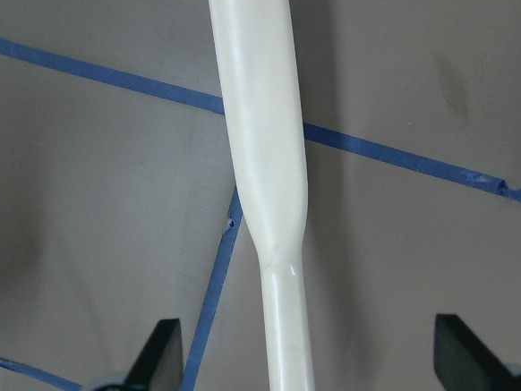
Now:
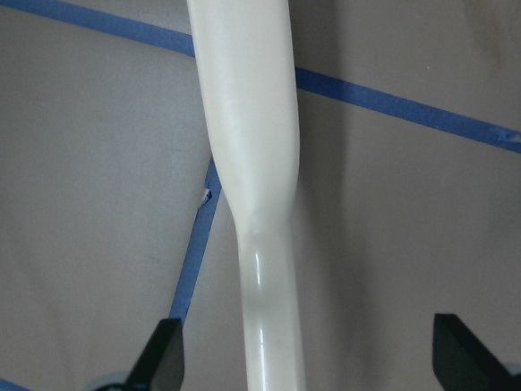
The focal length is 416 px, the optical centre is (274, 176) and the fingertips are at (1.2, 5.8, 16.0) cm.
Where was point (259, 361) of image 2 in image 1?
[278, 363]
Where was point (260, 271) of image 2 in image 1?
[278, 293]
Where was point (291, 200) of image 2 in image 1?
[301, 237]
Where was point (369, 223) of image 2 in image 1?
[363, 246]
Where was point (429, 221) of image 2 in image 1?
[412, 244]
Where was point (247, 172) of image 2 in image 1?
[267, 219]
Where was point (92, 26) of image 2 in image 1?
[134, 88]
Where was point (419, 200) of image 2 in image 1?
[404, 228]
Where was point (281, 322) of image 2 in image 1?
[294, 331]
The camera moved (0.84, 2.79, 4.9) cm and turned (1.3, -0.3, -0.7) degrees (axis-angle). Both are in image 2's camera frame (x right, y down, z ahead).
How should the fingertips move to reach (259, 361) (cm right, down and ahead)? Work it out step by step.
Same point in image 1: (278, 363)
Lens distortion: small
Corrected for the turn = (278, 363) rotated by (-1.3, 0.3, 0.7) degrees = (278, 375)
Disparity in x = 278 − 259 = 19 px
Pixels from centre = 278 − 274 = 4 px
Depth = (focal length × move right − pixels from centre × move ahead) / disparity = (416 × 0.84 − 4 × 4.9) / 19 = (349.44 − 19.6) / 19 = 329.84 / 19 = 17.4 cm
Right of the camera = (x − centre x) × depth / focal length = (259 − 274) × 17.4 / 416 = -0.6 cm
Down from the camera = (y − centre y) × depth / focal length = (361 − 176) × 17.4 / 416 = 7.7 cm
Offset = (right, down, depth) − fingertips = (-0.6, 7.7, 17.4) − (1.2, 5.8, 16.0) = (-1.8, 1.9, 1.4) cm
Is that point where the fingertips would close? no
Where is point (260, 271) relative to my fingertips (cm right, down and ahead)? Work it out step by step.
Same point in image 1: (278, 293)
Lens distortion: small
Corrected for the turn = (278, 293) rotated by (-1.3, 0.3, 0.7) degrees = (279, 303)
Disparity in y = 303 − 271 = 32 px
Pixels from centre = 303 − 176 = 127 px
Depth = (focal length × move down − pixels from centre × move ahead) / disparity = (416 × 2.79 − 127 × 4.9) / 32 = (1160.64 − 622.3) / 32 = 538.34 / 32 = 16.8 cm
Right of the camera = (x − centre x) × depth / focal length = (260 − 274) × 16.8 / 416 = -0.6 cm
Down from the camera = (y − centre y) × depth / focal length = (271 − 176) × 16.8 / 416 = 3.8 cm
Offset = (right, down, depth) − fingertips = (-0.6, 3.8, 16.8) − (1.2, 5.8, 16.0) = (-1.8, -2.0, 0.8) cm
Is that point where the fingertips would close? no
